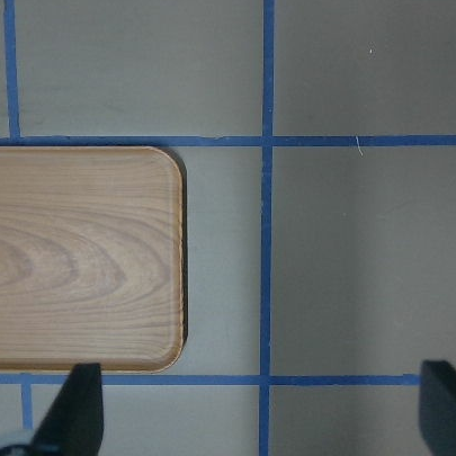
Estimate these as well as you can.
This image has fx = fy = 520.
Operator: Estimate how far the brown wooden tray at pixel (27, 258) sits to the left or right of the gripper tips. (Unit: millimeters)
Robot: left: 201 mm
Operator: Depth reading at the brown wooden tray at pixel (27, 258) in millimeters?
Robot: about 513 mm
